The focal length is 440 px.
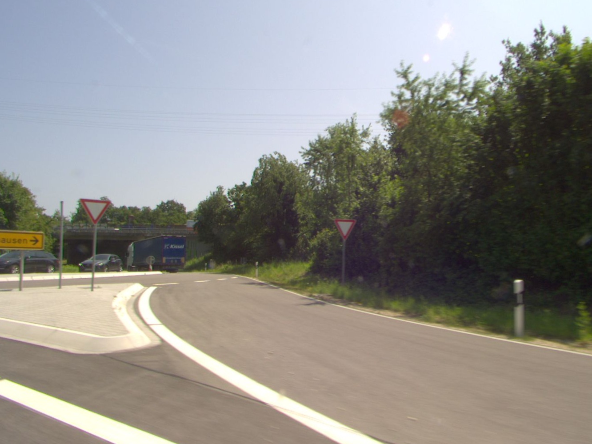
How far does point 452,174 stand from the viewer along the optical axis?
54.5 feet

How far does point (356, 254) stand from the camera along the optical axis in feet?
71.7

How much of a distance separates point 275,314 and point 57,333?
4486mm

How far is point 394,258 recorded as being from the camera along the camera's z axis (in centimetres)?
2030

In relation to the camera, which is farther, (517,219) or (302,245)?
(302,245)

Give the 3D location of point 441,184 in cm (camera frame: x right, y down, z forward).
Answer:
(563, -142, 1643)

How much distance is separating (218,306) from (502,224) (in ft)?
29.6

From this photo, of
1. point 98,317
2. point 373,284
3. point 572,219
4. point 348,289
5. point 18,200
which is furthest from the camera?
point 18,200

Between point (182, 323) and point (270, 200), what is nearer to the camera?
point (182, 323)

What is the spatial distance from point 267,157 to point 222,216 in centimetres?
2786

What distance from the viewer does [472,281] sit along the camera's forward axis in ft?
46.9

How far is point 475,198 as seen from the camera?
46.8ft

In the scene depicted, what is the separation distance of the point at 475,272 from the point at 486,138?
4749 mm

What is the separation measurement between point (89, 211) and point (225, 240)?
53503 mm

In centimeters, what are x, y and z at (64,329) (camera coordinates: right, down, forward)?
(-359, 162, 725)

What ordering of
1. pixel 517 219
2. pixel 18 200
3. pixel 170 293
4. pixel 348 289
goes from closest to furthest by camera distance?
pixel 517 219 → pixel 170 293 → pixel 348 289 → pixel 18 200

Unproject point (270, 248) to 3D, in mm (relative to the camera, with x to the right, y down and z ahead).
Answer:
(-3115, 3259, 55688)

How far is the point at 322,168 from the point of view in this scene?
84.9 ft

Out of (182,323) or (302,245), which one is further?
(302,245)

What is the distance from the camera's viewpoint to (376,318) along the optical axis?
985 centimetres

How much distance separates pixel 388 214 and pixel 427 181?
3.06m

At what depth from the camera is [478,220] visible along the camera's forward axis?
1441 cm

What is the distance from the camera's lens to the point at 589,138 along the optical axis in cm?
1017
